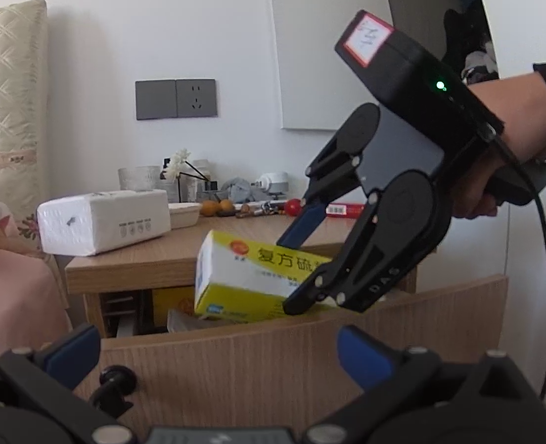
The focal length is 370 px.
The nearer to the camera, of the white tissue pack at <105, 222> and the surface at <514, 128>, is the surface at <514, 128>.
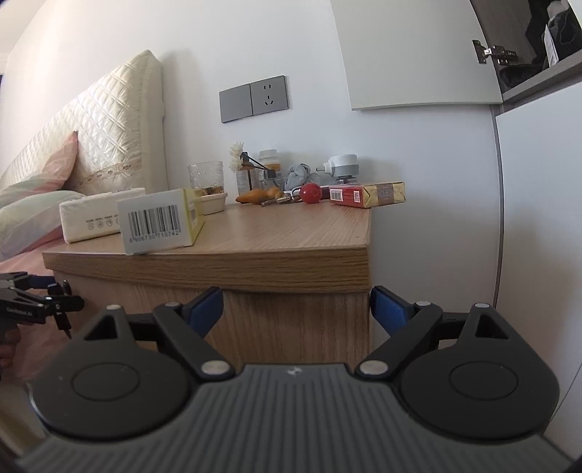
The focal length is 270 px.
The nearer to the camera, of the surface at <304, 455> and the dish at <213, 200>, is the surface at <304, 455>.
